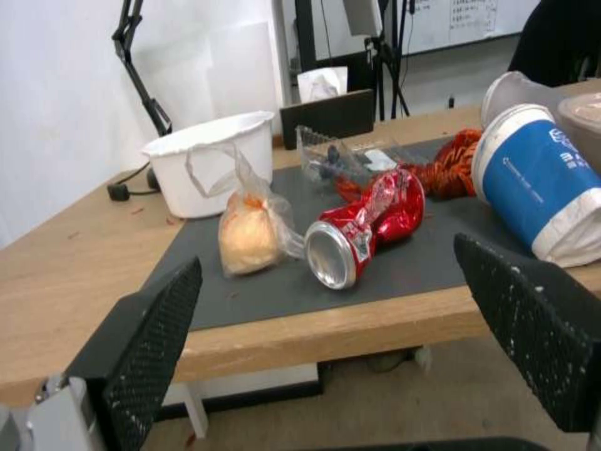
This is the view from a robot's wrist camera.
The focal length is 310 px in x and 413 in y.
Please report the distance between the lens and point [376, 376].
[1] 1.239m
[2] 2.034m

[1] 1.239m

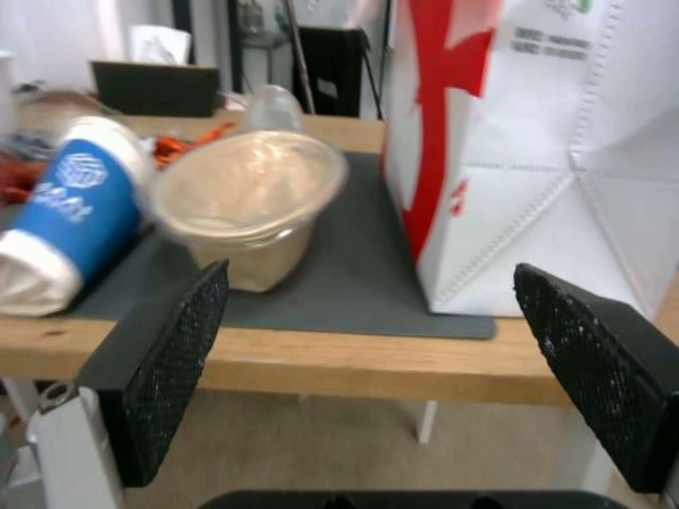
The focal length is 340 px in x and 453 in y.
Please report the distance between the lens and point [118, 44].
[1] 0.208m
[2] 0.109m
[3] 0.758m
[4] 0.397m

[3] 0.758m

